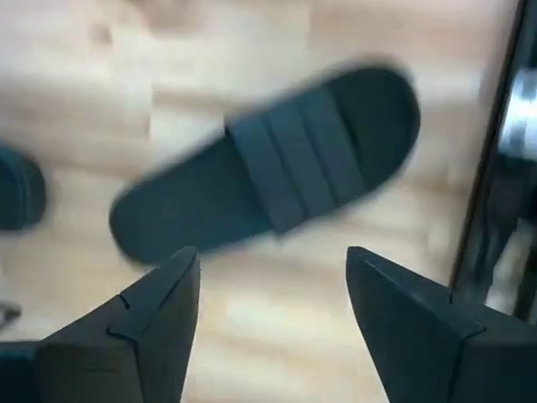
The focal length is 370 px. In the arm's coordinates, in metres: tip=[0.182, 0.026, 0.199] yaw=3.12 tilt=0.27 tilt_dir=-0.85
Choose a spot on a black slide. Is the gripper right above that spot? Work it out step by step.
Black slide: pixel (310, 151)
Spot straight below the gripper: (304, 194)
Gap right in the picture ≈ 0.003 m
Gap up in the picture ≈ 0.029 m
Picture right, in the arm's axes = (cos(yaw), sin(yaw)) = (cos(3.12), sin(3.12)) = (-1.000, 0.022)
Picture up, in the arm's axes = (-sin(yaw), cos(yaw)) = (-0.022, -1.000)
Move = gap right × picture right + gap up × picture up = 0.003 × (-1.000, 0.022) + 0.029 × (-0.022, -1.000) = (-0.004, -0.029) m
Goal = tip + move = (0.182, 0.026) + (-0.004, -0.029) = (0.178, -0.003) m
Distance to move = √((-0.004)² + (-0.029)²) = 0.029 m
Lined up (within 0.02 m)? 0.029 ≥ 0.02, so no
